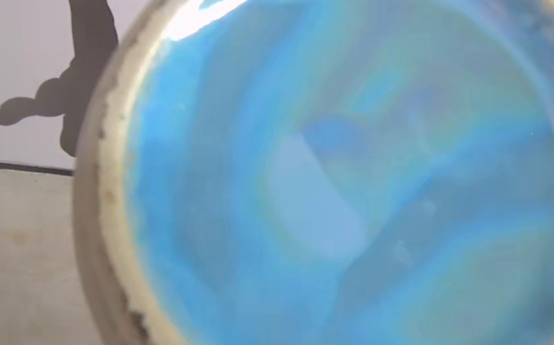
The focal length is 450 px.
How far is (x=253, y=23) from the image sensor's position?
0.064m

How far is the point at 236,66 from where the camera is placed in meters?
0.064

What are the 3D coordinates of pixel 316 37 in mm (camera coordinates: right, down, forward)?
(6, -17, 64)

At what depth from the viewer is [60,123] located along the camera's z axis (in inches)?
27.40

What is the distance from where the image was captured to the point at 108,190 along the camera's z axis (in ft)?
0.197

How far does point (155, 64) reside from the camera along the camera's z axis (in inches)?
2.51

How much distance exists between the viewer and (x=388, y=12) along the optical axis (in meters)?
0.062

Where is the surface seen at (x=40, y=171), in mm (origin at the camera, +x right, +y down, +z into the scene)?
(-301, 4, 683)

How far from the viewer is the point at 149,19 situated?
0.065m

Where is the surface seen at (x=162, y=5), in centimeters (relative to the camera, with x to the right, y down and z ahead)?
(-1.4, -2.0, 6.5)

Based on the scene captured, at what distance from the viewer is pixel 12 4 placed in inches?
23.96

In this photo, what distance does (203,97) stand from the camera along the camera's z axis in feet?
0.210
